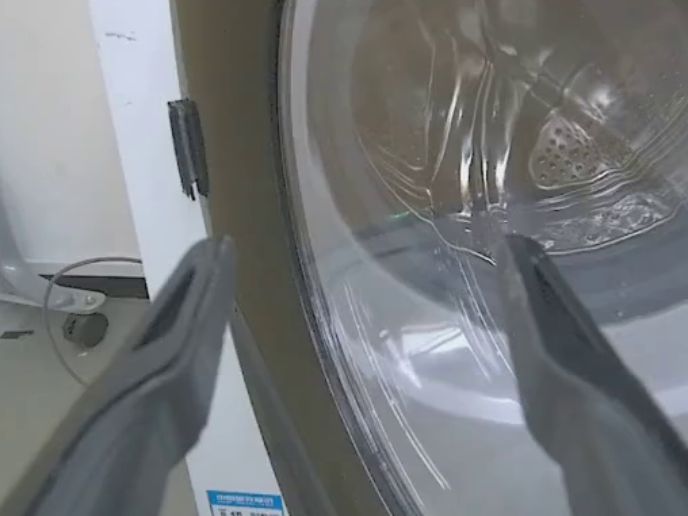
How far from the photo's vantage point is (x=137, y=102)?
0.43m

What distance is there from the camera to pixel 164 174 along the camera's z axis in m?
0.45

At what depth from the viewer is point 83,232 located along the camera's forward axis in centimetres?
112.6

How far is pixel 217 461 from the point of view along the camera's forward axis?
1.898 feet

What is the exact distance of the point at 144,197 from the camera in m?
0.46
